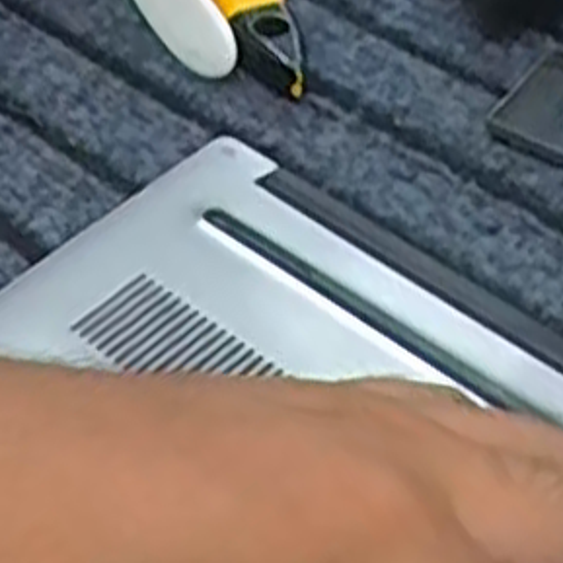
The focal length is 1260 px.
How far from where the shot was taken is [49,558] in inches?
7.21

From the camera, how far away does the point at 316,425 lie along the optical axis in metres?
0.20

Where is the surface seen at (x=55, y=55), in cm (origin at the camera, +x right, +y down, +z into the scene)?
(-7.2, -7.1, 39.9)

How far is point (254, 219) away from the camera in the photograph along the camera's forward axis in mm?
322

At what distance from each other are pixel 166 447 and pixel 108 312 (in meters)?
0.11

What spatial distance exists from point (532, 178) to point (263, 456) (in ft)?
0.65

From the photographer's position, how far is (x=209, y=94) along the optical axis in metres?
0.38

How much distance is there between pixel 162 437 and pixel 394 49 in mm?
236

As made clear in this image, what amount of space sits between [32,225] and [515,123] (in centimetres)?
14.3

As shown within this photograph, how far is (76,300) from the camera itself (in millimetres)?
299

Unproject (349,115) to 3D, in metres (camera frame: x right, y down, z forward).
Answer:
(0.020, -0.048, 0.379)

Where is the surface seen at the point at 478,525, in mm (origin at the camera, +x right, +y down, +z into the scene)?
(31, 38, 198)

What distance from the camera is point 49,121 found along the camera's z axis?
375 millimetres

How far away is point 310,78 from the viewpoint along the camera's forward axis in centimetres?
38.5

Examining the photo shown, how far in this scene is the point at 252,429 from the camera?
0.19 metres

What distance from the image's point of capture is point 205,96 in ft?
1.26

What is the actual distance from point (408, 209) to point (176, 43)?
9.3 cm
